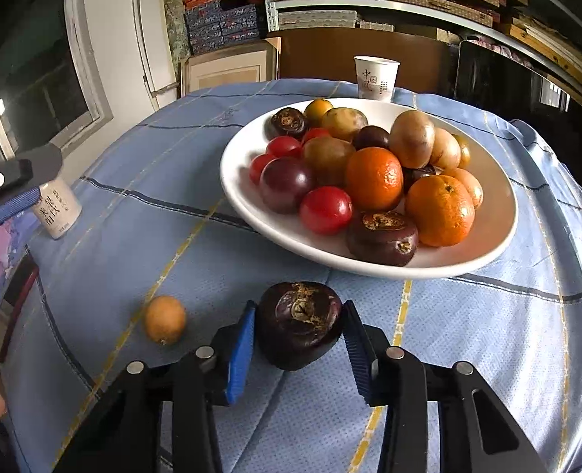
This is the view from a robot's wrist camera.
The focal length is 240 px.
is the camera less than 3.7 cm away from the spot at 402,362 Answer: no
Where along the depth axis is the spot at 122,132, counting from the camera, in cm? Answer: approximately 101.6 cm
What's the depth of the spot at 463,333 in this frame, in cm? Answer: approximately 10.9 cm
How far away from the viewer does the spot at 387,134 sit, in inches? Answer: approximately 7.1 in
